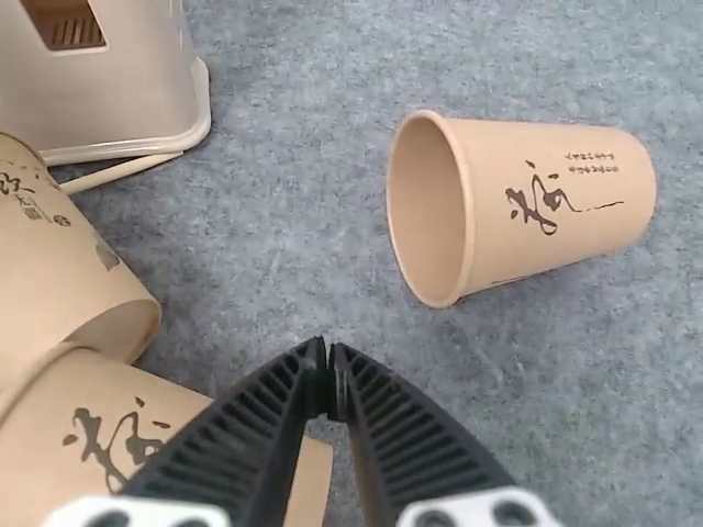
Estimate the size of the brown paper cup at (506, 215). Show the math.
Real size ≈ 9.9 cm
Edges: (387, 205), (645, 228)
Size in the image = √((645 − 387)² + (228 − 205)²) = 259 px
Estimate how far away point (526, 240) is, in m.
0.162
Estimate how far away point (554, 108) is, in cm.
25.6
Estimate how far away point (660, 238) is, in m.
0.226
